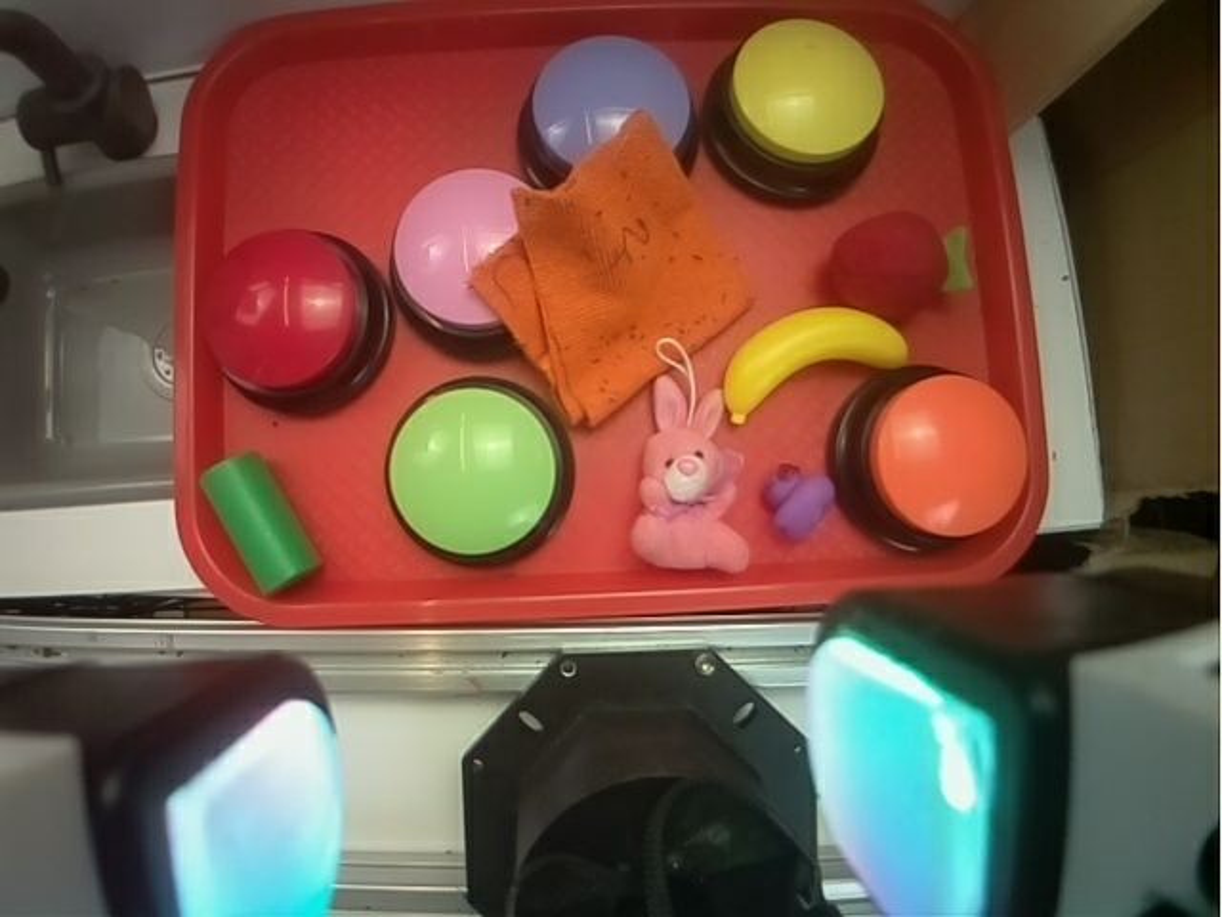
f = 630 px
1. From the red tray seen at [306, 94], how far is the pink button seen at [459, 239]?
14 cm
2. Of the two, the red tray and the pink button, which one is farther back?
the red tray
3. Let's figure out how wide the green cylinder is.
3 cm
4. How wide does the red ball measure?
5 cm
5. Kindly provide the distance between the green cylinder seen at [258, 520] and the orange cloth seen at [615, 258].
19 cm
